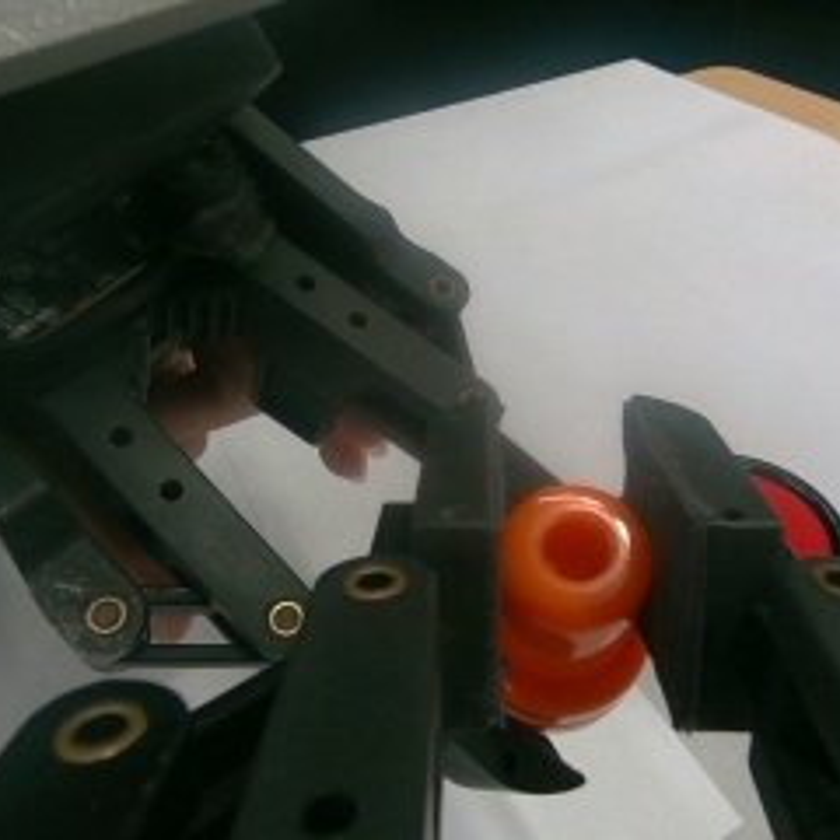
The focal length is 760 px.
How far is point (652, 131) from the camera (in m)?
0.475
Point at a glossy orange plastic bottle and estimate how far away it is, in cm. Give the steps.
Location: (575, 547)
Opposite edges: (577, 488), (577, 726)
Apparent span = 726 - 488 = 238 px
Real span ≈ 3.6 cm
Distance from the camera = focal length × real span / apparent span = 760 × 3.6 / 238 = 11.5 cm
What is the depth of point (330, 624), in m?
0.074
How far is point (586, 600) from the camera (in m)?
0.103
